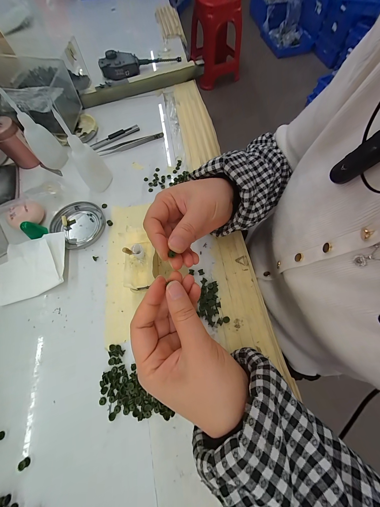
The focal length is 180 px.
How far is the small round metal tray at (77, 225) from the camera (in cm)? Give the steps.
Edges: (49, 225), (105, 225)
True size ≈ 8.5 cm
Apparent size = 105 - 49 = 56 px
Distance = focal length × true size / apparent size = 180 × 8.5 / 56 = 27.3 cm
